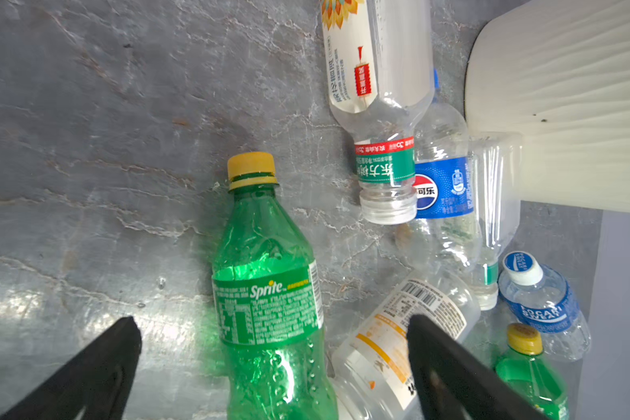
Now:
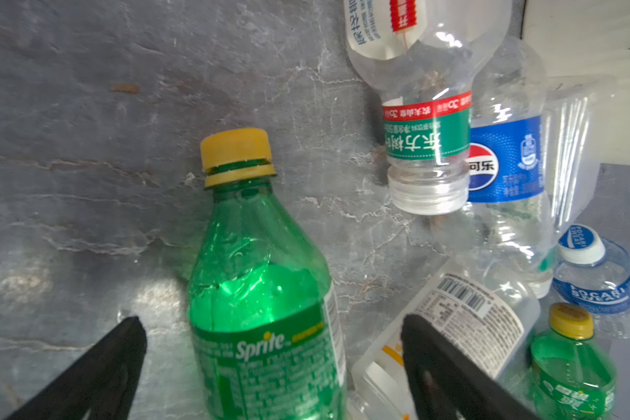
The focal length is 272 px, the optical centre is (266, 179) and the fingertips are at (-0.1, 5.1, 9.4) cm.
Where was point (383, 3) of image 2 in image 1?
[351, 78]
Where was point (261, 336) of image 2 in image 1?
[267, 283]
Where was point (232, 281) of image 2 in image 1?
[245, 259]
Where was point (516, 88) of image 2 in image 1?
[445, 137]
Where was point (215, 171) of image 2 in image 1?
[237, 178]
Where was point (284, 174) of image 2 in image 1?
[282, 189]
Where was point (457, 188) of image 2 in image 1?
[407, 204]
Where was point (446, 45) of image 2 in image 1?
[391, 106]
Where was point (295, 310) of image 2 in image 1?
[290, 268]
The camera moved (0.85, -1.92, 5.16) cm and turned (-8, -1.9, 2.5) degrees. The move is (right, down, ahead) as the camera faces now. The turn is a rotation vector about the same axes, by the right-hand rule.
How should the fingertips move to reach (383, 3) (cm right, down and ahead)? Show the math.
Match in image 1: (351, 78)
Lens distortion: small
Without the rotation = (351, 78) rotated by (8, 1.9, -2.5) degrees = (361, 26)
Shift in y = 26 − 3 = 23 px
Pixels from centre = 26 − 179 = -153 px
Depth = (focal length × move down − pixels from centre × move ahead) ÷ shift = (272 × (-1.92) − (-153) × 5.16) ÷ 23 = (-522.24 − (-789.48)) ÷ 23 = 267.24 ÷ 23 = 11.6 cm
Right of the camera ≈ 5.0 cm
Down from the camera ≈ -7.0 cm
Offset = (right, down, depth) − fingertips = (5.0, -7.0, 11.6) − (-0.1, 5.1, 9.4) = (5.1, -12.1, 2.2) cm
Between the fingers? no
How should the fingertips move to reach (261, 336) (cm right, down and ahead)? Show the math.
Match in image 1: (267, 283)
Lens distortion: small
Without the rotation = (267, 283) rotated by (8, 1.9, -2.5) degrees = (279, 241)
Shift in y = 241 − 336 = -95 px
Pixels from centre = 241 − 179 = 62 px
Depth = (focal length × move down − pixels from centre × move ahead) ÷ shift = (272 × (-1.92) − 62 × 5.16) ÷ (-95) = (-522.24 − 319.92) ÷ (-95) = -842.16 ÷ (-95) = 8.9 cm
Right of the camera ≈ -0.2 cm
Down from the camera ≈ 4.8 cm
Offset = (right, down, depth) − fingertips = (-0.2, 4.8, 8.9) − (-0.1, 5.1, 9.4) = (-0.1, -0.3, -0.5) cm
Between the fingers? yes
